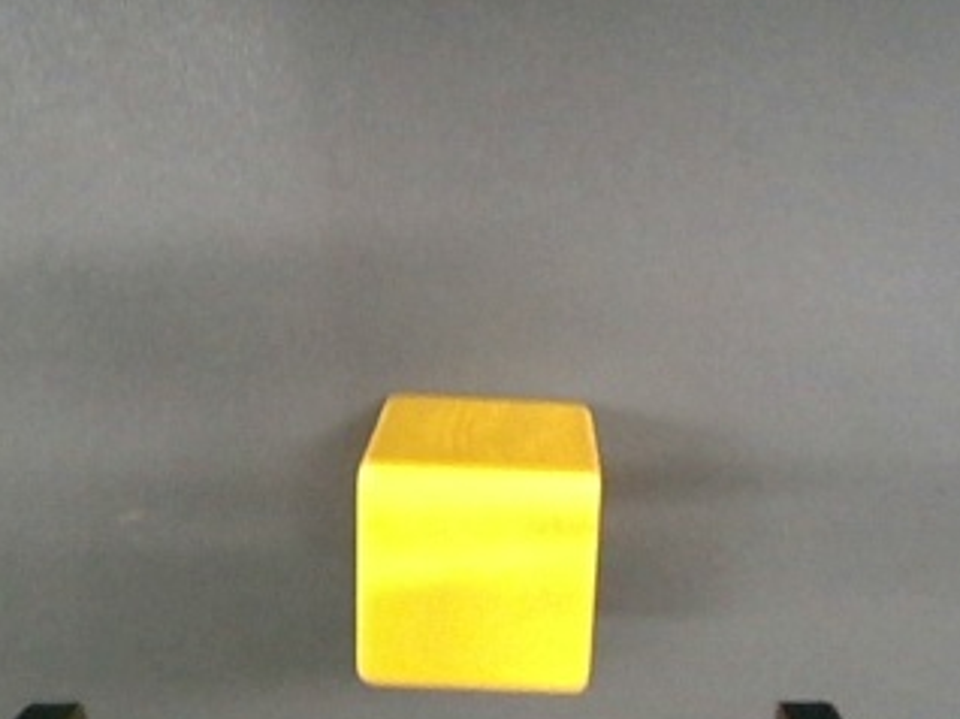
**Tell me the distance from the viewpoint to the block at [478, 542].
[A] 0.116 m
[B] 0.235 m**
[B] 0.235 m

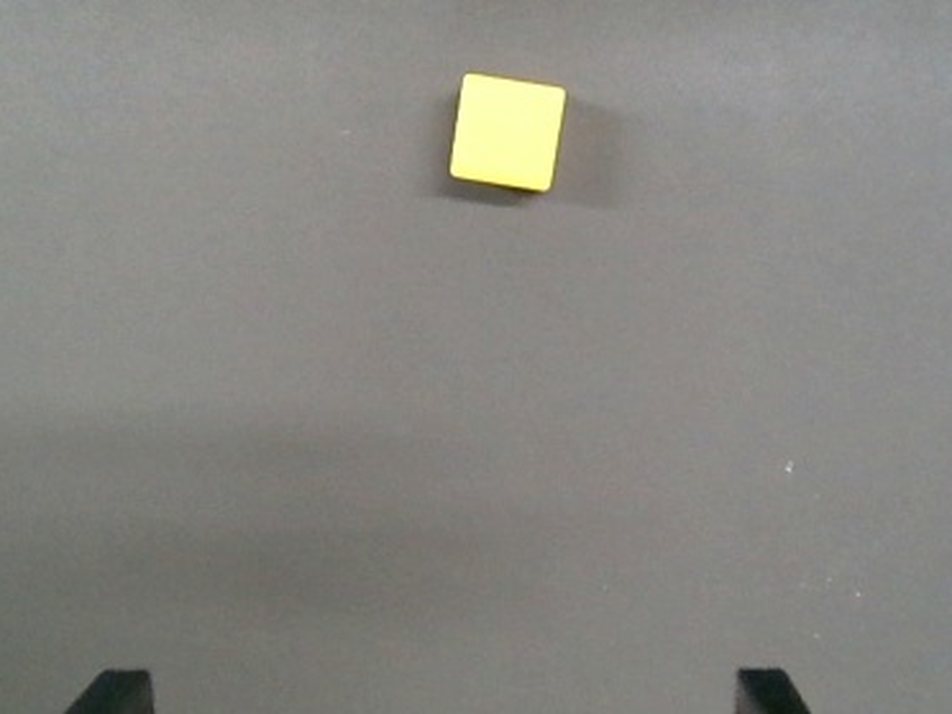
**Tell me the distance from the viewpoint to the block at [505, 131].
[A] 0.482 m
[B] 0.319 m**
[A] 0.482 m

